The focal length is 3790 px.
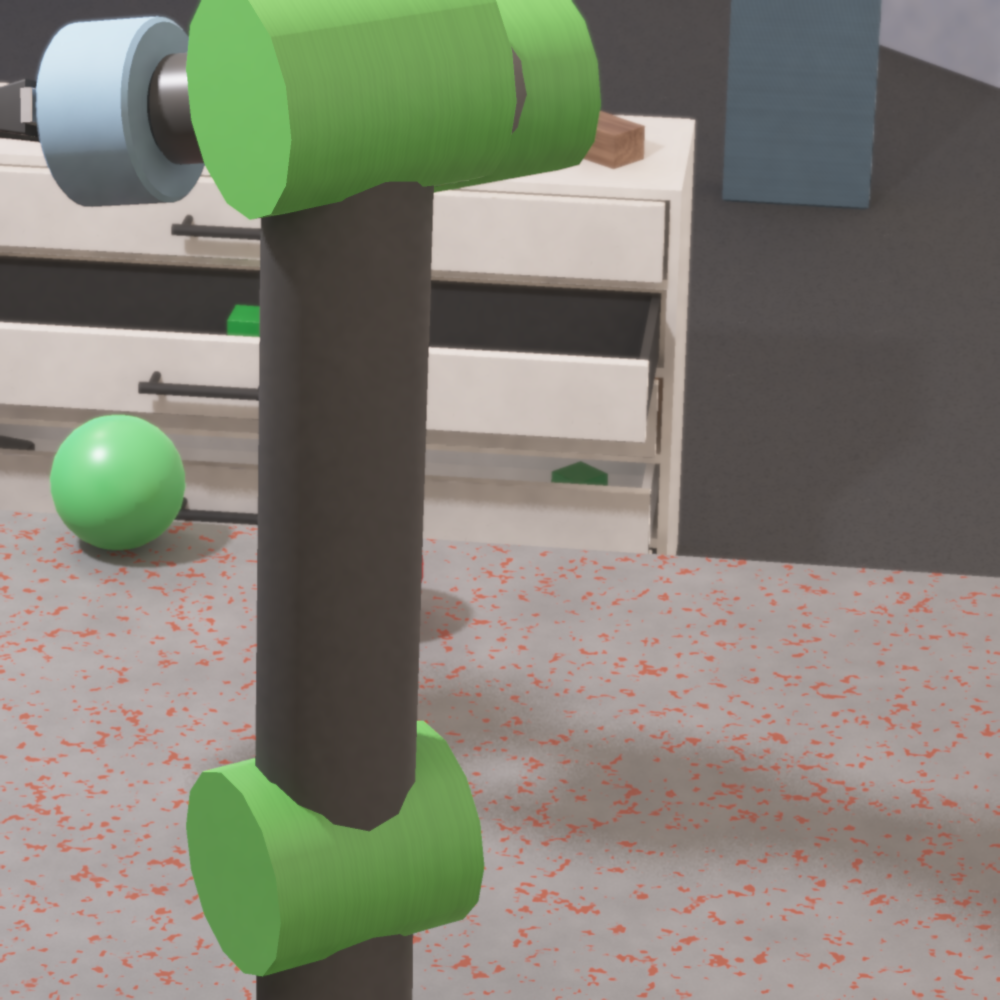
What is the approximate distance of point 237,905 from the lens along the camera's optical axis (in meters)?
1.50

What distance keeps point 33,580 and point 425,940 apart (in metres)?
0.43

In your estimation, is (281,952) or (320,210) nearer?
(320,210)

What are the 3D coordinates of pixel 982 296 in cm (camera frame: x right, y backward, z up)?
(55.5, -436.3, 23.4)

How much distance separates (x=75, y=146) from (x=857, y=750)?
51.4 centimetres

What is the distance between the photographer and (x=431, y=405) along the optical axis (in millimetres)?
3307

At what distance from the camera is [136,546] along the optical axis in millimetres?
2082

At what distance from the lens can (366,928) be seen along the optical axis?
1490 mm

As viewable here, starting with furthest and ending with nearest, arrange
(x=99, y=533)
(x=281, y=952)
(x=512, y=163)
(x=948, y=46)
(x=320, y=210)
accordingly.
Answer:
1. (x=948, y=46)
2. (x=99, y=533)
3. (x=512, y=163)
4. (x=281, y=952)
5. (x=320, y=210)

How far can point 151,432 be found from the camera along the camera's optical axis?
2071 mm

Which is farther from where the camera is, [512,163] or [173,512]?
[173,512]

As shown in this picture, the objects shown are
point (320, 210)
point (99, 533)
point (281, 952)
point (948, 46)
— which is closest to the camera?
point (320, 210)

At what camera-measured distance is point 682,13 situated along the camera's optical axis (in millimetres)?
5325

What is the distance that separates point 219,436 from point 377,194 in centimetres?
218.8

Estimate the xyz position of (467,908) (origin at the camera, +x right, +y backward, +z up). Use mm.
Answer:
(-13, -1518, -163)

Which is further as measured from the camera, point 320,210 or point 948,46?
point 948,46

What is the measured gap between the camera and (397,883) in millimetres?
1485

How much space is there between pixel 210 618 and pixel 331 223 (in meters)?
0.68

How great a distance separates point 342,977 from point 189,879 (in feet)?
0.92

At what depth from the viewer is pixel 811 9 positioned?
4517 millimetres

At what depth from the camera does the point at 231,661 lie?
197.5cm

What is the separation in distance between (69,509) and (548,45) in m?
0.55

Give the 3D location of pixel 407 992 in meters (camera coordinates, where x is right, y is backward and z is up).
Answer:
(-0.037, -1.533, -0.199)
